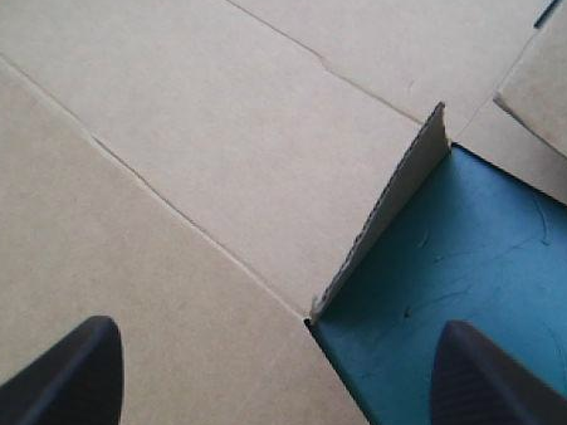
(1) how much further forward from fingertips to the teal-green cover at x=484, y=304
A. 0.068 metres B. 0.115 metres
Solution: B.
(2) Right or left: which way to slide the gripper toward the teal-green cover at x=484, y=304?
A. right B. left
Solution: A.
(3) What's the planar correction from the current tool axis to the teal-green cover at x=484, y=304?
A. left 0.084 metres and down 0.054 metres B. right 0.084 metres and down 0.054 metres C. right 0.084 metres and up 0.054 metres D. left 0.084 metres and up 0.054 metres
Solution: B.
